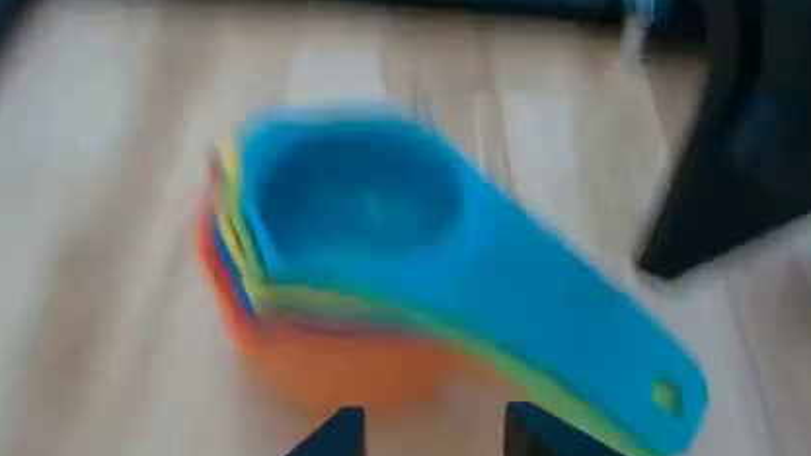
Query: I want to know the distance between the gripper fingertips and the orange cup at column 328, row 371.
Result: roughly 7.4 cm
